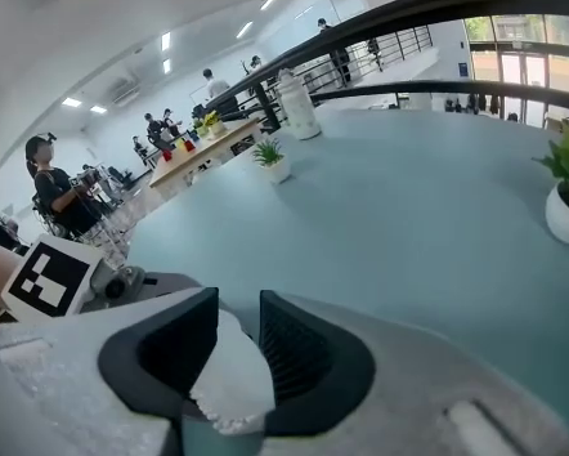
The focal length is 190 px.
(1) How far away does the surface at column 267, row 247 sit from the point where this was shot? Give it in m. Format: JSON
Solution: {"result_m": 0.296}
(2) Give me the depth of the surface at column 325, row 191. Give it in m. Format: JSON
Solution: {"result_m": 0.342}
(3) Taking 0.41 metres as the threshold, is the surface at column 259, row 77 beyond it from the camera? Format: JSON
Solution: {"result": true}
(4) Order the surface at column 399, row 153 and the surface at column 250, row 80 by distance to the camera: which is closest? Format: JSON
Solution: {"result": "surface at column 399, row 153"}
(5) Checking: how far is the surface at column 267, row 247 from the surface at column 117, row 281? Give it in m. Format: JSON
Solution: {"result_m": 0.203}
